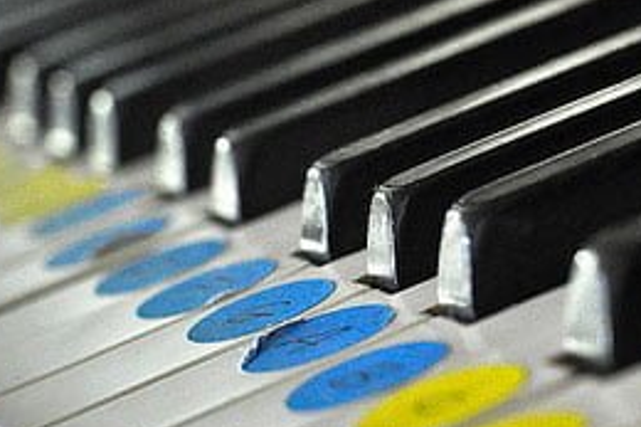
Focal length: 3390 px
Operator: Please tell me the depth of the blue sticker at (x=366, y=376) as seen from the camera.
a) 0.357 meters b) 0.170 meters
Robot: a
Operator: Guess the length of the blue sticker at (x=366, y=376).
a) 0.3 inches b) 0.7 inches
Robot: b
